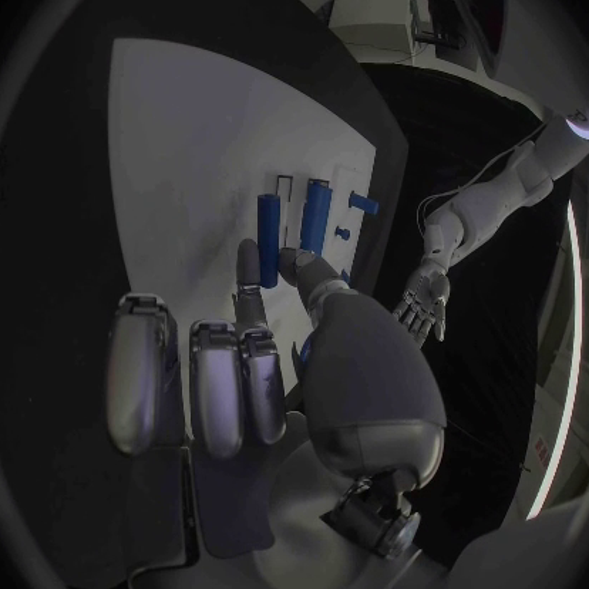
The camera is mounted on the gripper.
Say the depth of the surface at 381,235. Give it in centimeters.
58.5
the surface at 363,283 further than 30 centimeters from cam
yes
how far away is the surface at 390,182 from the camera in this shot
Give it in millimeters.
486
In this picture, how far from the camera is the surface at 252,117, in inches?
4.9
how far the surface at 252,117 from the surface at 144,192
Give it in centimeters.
9.2
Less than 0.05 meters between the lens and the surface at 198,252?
no
